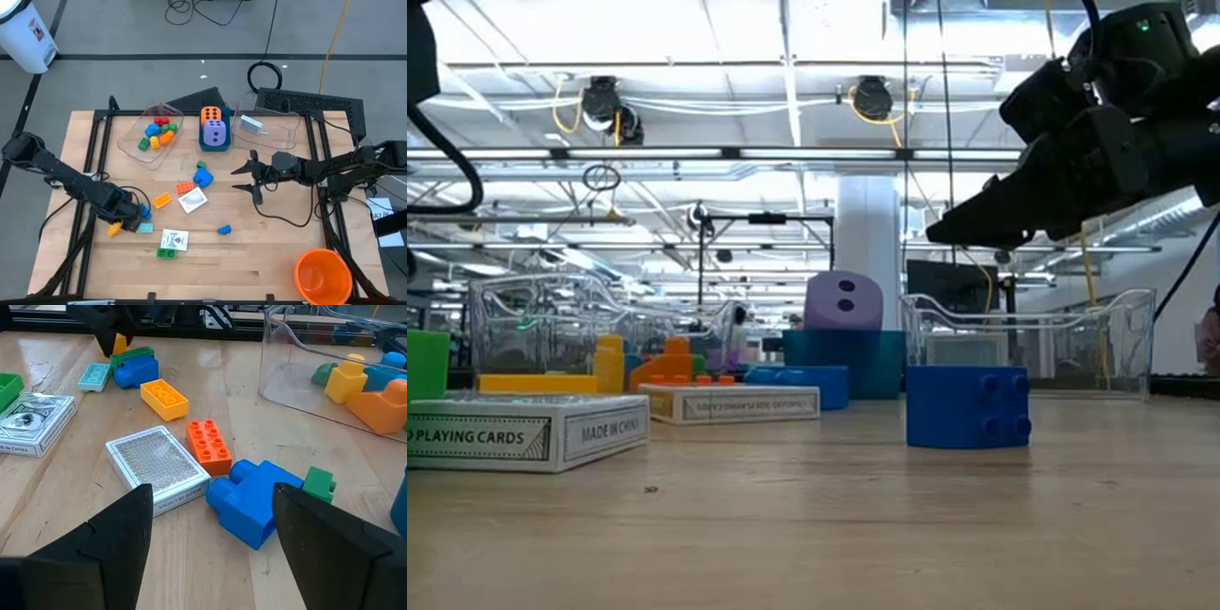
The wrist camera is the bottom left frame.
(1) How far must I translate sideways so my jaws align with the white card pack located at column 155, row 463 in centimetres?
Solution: left: 3.6 centimeters
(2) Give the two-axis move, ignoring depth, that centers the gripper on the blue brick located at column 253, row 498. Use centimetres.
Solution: right: 4.5 centimeters / down: 6.7 centimeters
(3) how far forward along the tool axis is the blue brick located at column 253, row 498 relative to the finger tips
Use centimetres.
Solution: 10.9 centimeters
